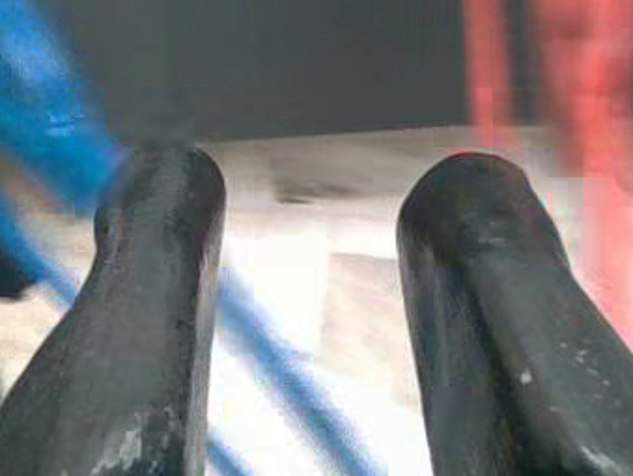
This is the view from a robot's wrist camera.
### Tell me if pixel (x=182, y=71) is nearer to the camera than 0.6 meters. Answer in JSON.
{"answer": false}

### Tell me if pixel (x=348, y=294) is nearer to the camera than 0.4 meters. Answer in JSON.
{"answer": false}

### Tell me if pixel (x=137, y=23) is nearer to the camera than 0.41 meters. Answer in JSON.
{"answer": false}

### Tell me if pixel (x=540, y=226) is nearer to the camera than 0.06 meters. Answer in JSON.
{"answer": false}

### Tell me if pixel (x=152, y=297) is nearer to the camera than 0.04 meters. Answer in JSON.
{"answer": false}

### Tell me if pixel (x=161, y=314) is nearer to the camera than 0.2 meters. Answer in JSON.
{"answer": true}

